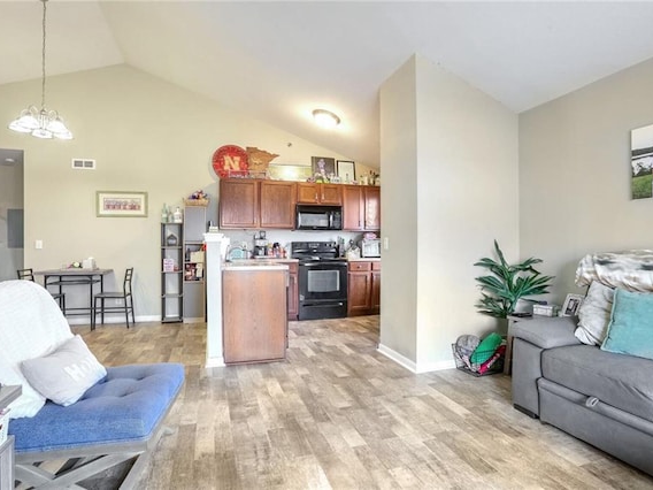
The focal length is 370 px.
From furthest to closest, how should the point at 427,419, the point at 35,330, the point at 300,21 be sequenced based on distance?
the point at 300,21
the point at 427,419
the point at 35,330

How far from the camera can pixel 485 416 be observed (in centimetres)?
241

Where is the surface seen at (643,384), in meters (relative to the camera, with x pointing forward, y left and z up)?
(1.74, -1.53, -0.68)

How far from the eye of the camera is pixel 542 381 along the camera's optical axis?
7.45ft

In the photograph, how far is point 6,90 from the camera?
17.2 feet

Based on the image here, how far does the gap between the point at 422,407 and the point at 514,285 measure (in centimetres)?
152

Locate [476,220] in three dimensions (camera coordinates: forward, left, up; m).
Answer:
(3.49, -1.44, 0.24)

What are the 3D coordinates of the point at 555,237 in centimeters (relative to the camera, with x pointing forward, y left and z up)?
(331, -210, 7)

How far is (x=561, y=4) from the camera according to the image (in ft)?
7.78

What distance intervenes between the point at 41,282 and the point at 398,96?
17.8ft

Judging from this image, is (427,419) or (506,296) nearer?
(427,419)

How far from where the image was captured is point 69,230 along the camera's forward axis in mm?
5436

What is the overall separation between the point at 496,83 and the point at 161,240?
486 centimetres

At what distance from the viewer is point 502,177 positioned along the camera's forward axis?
3617 millimetres

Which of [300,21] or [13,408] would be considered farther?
[300,21]

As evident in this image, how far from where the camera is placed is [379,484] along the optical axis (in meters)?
1.75

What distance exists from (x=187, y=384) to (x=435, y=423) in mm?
1972

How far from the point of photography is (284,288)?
364 centimetres

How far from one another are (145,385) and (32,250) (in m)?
4.81

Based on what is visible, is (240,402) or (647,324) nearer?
(647,324)

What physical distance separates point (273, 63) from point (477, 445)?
403 centimetres

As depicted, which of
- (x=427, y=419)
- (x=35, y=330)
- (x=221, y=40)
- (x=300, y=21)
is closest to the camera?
(x=35, y=330)

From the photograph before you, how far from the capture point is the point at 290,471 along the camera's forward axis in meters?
1.87
